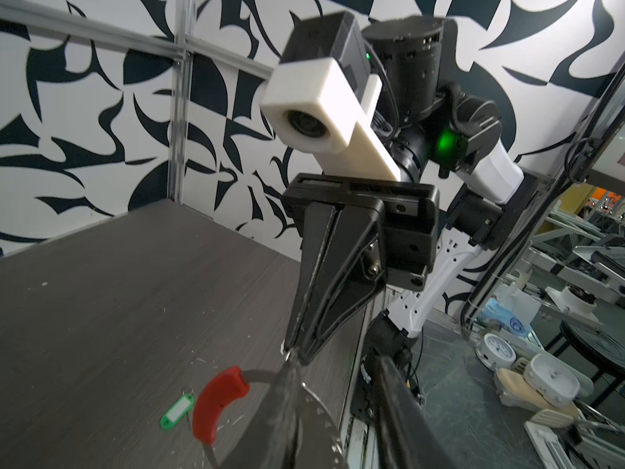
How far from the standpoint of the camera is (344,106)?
103 millimetres

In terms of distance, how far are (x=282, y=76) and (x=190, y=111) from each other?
87.0 centimetres

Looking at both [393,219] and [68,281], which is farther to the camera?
[68,281]

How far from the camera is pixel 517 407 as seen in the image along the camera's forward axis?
1.868 ft

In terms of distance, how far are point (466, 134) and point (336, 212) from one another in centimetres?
14.8

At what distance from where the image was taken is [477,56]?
54.4cm

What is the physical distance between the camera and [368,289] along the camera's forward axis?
168 millimetres

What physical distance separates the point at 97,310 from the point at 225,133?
529 mm

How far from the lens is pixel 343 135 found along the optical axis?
106mm

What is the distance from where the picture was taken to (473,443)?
482mm

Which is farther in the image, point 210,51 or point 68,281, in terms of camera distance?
point 210,51

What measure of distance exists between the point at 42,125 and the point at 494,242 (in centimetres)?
87.9

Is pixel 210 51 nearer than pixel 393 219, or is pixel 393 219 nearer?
pixel 393 219

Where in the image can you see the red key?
(217, 403)

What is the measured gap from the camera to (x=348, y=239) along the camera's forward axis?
14.1cm

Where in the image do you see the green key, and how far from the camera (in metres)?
(177,409), 0.423 metres

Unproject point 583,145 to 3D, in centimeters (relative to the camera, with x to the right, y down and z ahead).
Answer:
(48.1, -14.6, 41.5)

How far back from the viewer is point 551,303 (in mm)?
997

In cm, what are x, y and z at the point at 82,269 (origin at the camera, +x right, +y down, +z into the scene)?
(-47.2, 6.7, 59.3)
